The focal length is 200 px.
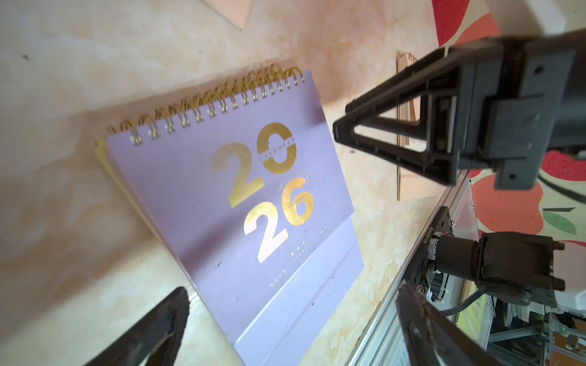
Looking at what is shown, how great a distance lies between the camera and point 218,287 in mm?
128

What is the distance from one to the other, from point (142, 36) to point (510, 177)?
22.1cm

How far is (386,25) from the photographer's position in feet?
0.994

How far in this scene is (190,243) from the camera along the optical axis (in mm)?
117

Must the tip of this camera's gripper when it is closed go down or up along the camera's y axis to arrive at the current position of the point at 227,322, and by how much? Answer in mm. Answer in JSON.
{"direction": "down", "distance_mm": 36}

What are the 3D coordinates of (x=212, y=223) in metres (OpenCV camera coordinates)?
(-0.047, 0.025, 0.127)

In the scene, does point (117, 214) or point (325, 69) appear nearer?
point (117, 214)

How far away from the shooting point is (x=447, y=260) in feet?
1.137

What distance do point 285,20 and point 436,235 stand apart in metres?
0.406

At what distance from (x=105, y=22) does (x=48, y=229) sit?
0.363 feet

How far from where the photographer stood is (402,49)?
33.3 centimetres

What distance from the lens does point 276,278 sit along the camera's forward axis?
159mm

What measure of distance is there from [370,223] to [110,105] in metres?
0.281

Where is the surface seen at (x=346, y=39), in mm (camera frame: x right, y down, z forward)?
(70, -159, 248)

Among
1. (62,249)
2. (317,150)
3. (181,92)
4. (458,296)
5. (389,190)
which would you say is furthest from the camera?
(458,296)

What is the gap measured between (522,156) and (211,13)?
206 mm

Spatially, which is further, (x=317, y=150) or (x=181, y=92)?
(x=317, y=150)

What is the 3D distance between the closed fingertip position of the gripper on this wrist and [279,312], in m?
0.090

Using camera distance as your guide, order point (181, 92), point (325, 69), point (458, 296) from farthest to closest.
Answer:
point (458, 296), point (325, 69), point (181, 92)

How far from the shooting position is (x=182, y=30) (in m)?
0.141

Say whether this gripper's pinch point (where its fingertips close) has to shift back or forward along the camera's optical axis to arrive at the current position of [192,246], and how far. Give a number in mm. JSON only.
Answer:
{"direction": "forward", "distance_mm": 23}

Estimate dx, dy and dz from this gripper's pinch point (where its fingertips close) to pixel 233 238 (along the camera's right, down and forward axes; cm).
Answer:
(-3.7, -1.4, 4.1)

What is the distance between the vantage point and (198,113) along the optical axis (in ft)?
0.400

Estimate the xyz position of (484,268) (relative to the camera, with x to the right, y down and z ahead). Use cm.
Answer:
(28.7, 12.3, 30.0)

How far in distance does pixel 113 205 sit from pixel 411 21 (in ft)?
1.560

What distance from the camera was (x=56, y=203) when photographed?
10.6 centimetres

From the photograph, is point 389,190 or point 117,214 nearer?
point 117,214
